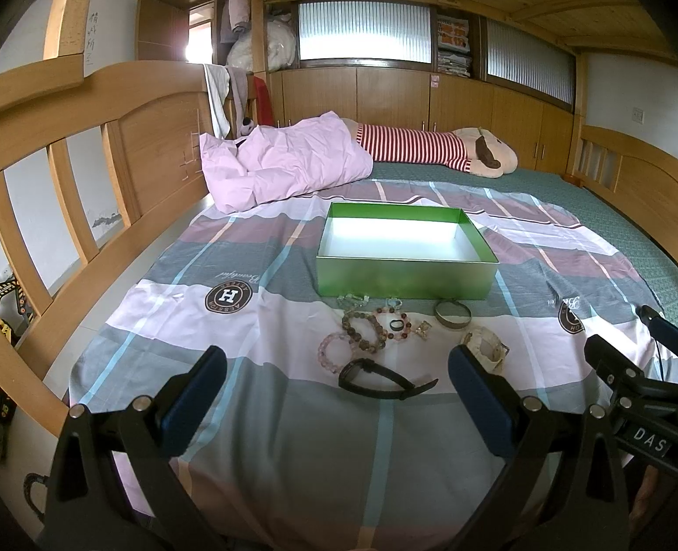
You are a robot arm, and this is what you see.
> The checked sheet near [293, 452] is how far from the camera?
~21.8 cm
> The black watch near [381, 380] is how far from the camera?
~29.0 cm
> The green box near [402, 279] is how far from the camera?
~37.7 cm
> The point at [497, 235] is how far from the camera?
~52.1 cm
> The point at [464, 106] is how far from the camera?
~111.0 cm
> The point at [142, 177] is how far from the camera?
~44.6 cm
